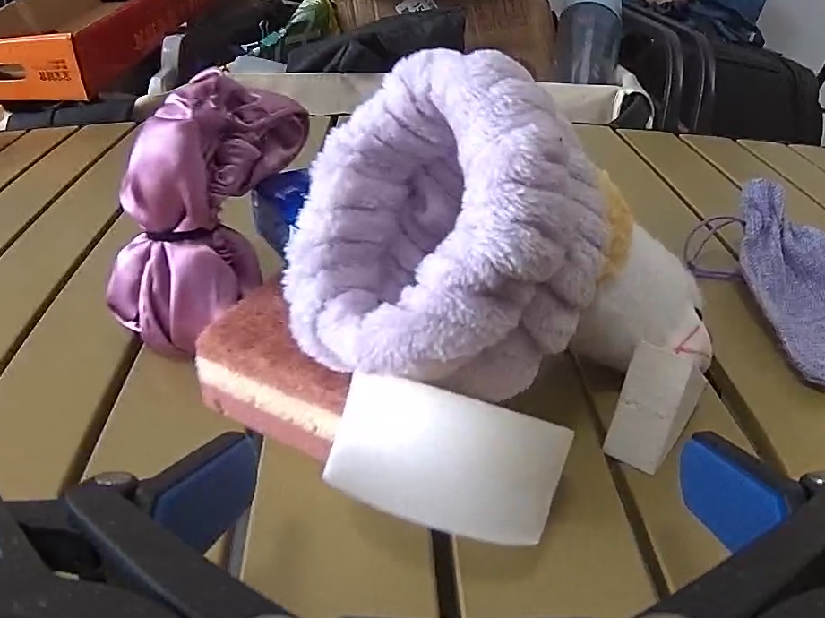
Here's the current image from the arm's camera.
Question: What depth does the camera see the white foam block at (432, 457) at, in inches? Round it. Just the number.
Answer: 6

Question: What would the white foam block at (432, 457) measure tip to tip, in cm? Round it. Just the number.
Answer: 6

